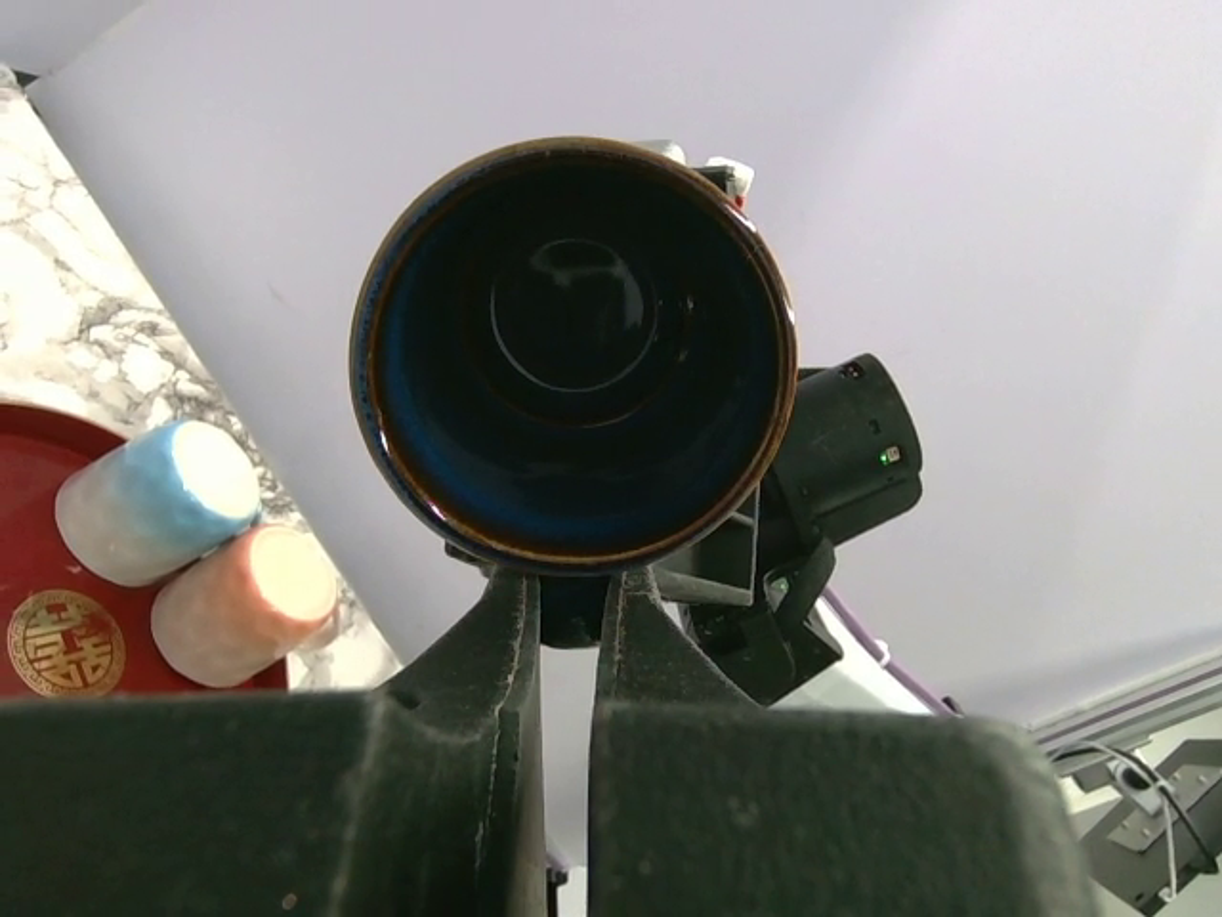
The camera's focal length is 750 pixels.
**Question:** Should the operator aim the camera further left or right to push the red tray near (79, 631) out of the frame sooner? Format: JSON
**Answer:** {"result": "right"}

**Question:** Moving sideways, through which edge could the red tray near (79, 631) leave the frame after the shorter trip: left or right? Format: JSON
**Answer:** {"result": "left"}

